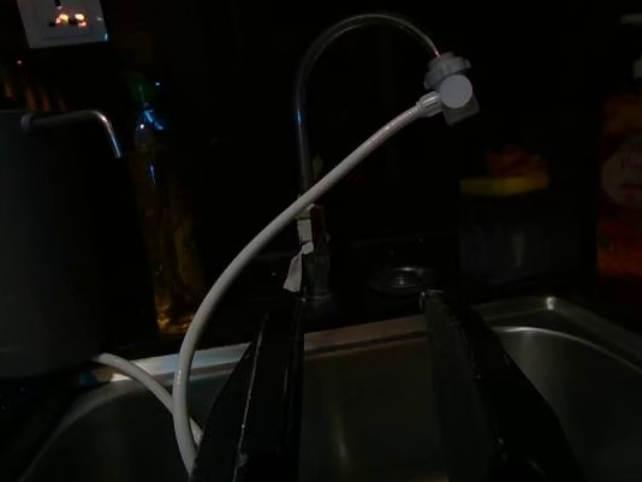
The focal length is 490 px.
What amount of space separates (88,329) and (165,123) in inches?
8.87

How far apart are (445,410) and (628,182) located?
542 mm

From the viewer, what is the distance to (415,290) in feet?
1.87

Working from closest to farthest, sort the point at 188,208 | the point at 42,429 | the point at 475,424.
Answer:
the point at 475,424 < the point at 42,429 < the point at 188,208

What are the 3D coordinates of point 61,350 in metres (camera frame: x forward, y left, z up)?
(0.480, 0.256, -0.108)

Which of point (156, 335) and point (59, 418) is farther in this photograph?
point (156, 335)

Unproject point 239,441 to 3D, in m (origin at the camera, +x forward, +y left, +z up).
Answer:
(0.065, 0.011, -0.027)

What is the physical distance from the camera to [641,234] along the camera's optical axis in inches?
20.33

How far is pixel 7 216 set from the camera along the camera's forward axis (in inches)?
17.28

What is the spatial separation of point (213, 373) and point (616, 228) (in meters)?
0.46

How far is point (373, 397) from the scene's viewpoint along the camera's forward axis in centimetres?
50.8

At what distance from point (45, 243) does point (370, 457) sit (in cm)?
39.0

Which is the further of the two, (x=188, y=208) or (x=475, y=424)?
(x=188, y=208)

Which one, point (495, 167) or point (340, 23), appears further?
point (495, 167)

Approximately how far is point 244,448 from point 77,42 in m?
0.61

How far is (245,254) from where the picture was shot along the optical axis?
438 mm

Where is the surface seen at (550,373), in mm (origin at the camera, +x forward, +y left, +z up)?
(497, -235, -136)

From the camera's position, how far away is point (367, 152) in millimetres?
466

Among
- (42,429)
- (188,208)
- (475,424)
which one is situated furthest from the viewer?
(188,208)

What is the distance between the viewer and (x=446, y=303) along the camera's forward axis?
0.10 metres

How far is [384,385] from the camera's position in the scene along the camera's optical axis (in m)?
0.51

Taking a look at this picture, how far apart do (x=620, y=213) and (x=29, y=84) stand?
0.68 m

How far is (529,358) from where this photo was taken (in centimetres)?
50.9
